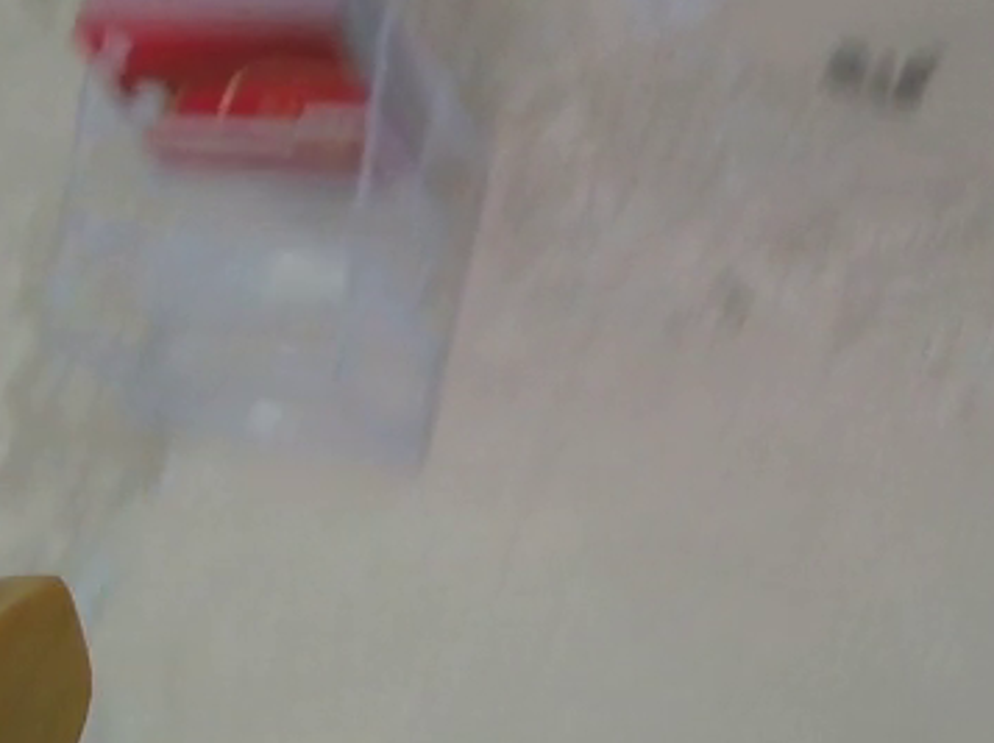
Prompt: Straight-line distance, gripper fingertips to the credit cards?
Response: 23.5 centimeters.

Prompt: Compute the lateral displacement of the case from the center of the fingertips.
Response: Left by 12.0 centimeters.

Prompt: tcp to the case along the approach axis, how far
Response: 22.8 centimeters.

